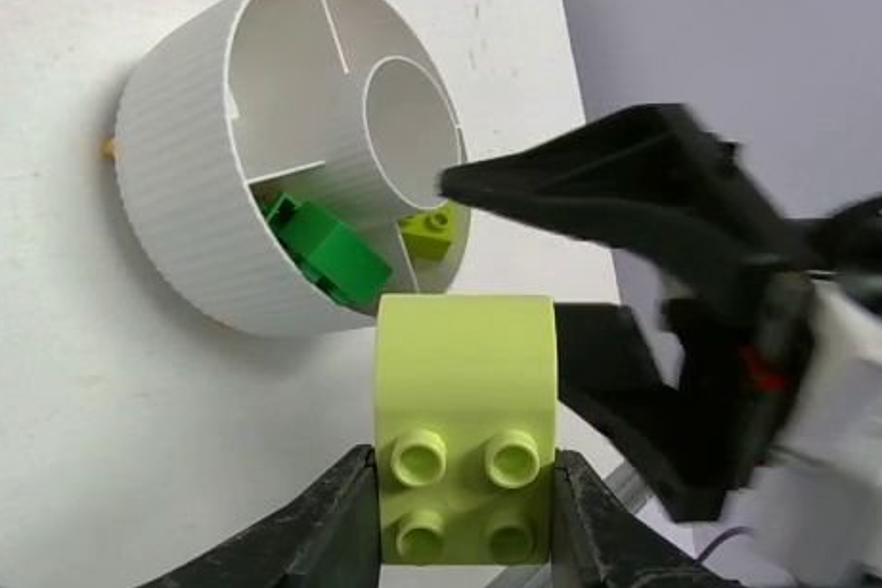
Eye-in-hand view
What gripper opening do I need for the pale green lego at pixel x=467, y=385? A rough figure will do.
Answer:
0.03 m or so.
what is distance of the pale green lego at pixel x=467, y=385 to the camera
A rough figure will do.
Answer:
Close to 0.13 m.
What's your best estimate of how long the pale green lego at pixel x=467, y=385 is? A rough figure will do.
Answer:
0.05 m, roughly.
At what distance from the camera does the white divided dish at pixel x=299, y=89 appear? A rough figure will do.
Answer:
Maybe 0.31 m.
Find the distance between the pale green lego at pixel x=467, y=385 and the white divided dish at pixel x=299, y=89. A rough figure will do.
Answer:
That's roughly 0.23 m.
